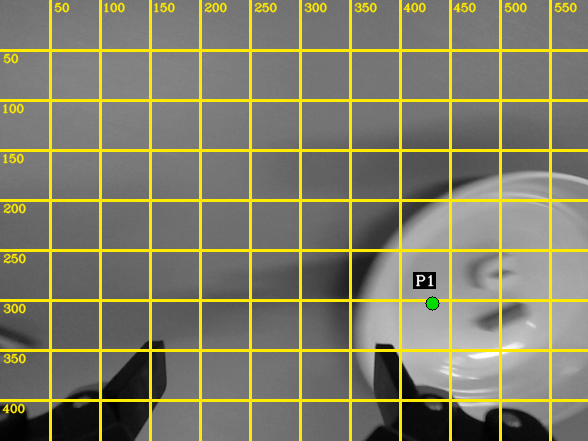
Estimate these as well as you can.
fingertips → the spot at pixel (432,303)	13.8 cm
